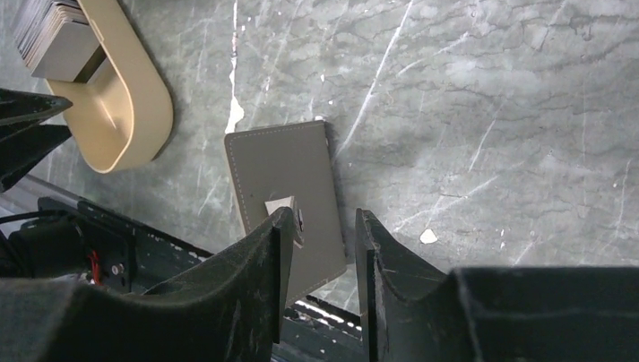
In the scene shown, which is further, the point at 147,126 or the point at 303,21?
the point at 147,126

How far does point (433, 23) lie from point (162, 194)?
29.4 cm

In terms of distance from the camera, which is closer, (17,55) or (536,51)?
(536,51)

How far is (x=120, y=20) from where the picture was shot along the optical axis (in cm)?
35.3

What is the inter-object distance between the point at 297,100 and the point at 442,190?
0.390 ft

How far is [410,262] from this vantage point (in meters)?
0.09

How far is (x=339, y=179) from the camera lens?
269mm

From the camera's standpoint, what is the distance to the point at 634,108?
172mm

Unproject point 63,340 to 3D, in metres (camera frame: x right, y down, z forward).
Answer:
(-0.022, 0.013, 0.034)

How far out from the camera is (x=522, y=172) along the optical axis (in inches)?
8.01

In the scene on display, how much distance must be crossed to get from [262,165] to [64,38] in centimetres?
24.7

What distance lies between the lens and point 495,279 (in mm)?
34

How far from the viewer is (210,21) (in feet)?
1.02

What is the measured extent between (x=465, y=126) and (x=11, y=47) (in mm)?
587

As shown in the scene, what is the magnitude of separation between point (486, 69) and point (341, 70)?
0.09 meters

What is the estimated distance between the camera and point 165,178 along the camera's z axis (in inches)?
14.93

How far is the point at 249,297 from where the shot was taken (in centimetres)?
8.3

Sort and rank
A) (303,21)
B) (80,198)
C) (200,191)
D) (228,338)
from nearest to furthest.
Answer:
1. (228,338)
2. (303,21)
3. (200,191)
4. (80,198)

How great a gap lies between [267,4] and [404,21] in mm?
108

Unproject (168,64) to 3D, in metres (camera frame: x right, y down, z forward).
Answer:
(-0.134, -0.104, 0.349)

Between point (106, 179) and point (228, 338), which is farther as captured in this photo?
point (106, 179)

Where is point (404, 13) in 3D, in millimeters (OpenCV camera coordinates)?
(51, -99, 224)

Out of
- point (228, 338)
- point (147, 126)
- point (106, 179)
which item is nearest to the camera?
point (228, 338)
